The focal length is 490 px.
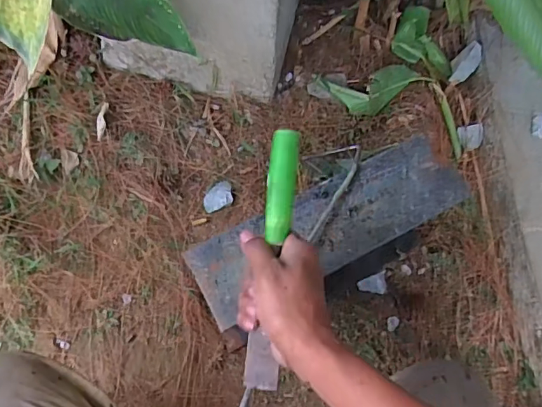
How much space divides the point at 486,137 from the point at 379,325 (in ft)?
1.16

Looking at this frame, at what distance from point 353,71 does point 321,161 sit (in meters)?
0.18

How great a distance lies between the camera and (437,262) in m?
0.76

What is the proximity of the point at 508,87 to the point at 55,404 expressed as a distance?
0.79 m

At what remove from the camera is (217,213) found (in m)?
0.77

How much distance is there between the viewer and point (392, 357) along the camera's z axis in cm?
71.4

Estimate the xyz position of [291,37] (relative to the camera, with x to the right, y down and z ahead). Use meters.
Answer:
(0.036, -0.296, 0.871)

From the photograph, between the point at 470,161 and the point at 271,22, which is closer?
the point at 271,22

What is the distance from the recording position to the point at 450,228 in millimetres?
769

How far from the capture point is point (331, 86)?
81.9 centimetres

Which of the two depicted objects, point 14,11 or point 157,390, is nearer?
point 14,11

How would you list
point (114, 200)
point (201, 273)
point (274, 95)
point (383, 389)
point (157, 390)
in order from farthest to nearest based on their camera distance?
point (274, 95) > point (114, 200) > point (157, 390) > point (201, 273) > point (383, 389)

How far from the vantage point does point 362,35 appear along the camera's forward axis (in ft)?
2.85

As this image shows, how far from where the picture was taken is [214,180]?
2.584 feet

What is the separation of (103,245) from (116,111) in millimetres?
222

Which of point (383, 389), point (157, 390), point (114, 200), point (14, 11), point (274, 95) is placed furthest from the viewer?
point (274, 95)

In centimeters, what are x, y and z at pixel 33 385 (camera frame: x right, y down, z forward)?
(-22.9, 17.4, 46.7)

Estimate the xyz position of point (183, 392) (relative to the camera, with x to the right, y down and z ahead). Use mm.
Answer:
(-120, 260, 671)

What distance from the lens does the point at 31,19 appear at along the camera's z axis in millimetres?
244

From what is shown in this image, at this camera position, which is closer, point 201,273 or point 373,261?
point 201,273

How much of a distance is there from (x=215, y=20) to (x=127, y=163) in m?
0.26

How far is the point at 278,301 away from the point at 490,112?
0.59 metres

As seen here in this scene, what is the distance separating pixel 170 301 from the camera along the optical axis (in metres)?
0.71
